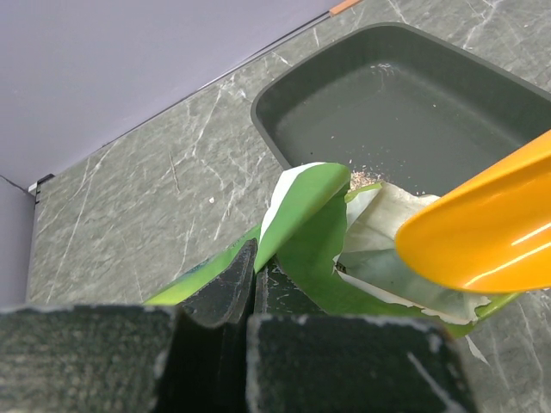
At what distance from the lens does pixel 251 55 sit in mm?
683

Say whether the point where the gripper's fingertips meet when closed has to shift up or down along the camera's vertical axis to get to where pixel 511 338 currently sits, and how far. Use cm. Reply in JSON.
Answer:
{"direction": "down", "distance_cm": 9.5}

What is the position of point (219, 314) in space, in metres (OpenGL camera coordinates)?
(-0.012, -0.023, -0.073)

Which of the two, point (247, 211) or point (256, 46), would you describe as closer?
point (247, 211)

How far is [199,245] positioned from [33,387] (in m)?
0.438

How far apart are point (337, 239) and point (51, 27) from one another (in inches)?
24.07

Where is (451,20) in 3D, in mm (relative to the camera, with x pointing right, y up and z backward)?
(282, 300, -531)

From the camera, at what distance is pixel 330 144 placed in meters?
0.476

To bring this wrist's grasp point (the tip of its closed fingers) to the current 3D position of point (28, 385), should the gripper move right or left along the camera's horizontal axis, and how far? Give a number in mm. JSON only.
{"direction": "left", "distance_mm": 16}

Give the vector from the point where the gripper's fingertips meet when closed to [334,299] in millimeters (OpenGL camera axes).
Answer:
(37, -29, -23)

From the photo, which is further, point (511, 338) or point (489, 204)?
point (511, 338)

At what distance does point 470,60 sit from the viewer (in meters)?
0.391

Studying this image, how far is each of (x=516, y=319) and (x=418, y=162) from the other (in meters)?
0.197

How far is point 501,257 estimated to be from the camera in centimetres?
15.2

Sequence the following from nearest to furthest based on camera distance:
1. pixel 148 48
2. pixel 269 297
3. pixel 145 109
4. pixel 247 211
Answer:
pixel 269 297, pixel 247 211, pixel 148 48, pixel 145 109

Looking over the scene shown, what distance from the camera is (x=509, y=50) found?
459 mm

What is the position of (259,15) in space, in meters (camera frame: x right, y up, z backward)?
(-0.028, 0.372, -0.643)

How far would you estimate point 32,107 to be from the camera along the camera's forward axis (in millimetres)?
603

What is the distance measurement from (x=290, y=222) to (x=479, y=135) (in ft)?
1.235

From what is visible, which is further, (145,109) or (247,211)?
(145,109)

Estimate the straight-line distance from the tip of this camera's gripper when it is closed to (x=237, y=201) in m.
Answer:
0.333

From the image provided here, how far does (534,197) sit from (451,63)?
1.181 feet

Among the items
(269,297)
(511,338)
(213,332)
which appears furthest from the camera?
(511,338)

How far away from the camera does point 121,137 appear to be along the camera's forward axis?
2.200 feet

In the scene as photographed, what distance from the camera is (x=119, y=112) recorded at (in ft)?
2.201

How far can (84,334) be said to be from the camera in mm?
33

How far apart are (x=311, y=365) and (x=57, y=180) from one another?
77.4 cm
